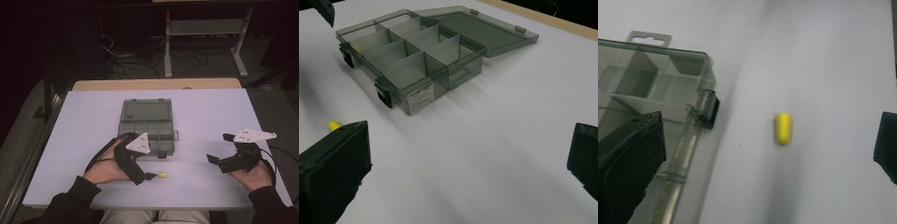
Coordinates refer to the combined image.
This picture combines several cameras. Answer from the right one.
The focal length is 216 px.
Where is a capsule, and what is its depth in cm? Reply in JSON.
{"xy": [783, 128], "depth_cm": 17.8}
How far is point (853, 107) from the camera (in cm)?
19.4
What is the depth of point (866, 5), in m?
0.241
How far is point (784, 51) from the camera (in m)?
0.223
